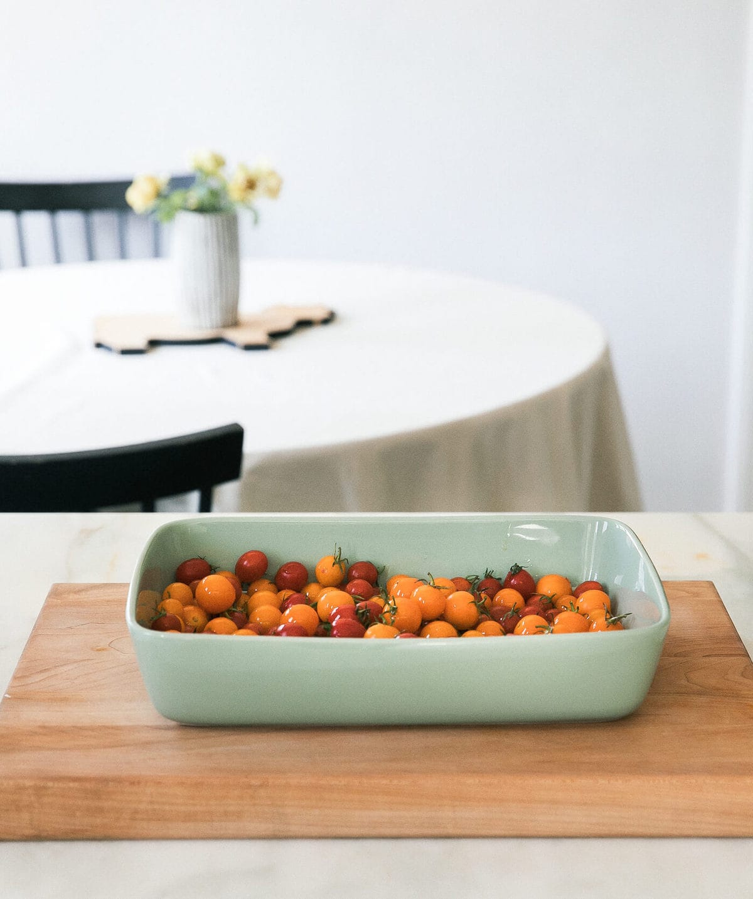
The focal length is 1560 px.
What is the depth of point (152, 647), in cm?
102.2
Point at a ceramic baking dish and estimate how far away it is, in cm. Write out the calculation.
Location: (405, 662)
Edges: (130, 631), (666, 622)
Apparent size = sqrt((666 - 130)^2 + (631 - 622)^2) = 536 px
Physical size ≈ 35.6 cm
Distance from the camera = focal length * physical size / apparent size = 1560 * 35.6 / 536 = 103.6 cm
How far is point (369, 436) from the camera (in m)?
1.572
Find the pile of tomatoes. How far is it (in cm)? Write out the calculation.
Location: (375, 600)
Edges: (163, 597), (624, 615)
Apparent size = sqrt((624 - 163)^2 + (615 - 597)^2) = 461 px
Physical size ≈ 32.3 cm
Distance from the camera = focal length * physical size / apparent size = 1560 * 32.3 / 461 = 109.3 cm
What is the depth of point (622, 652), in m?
1.022
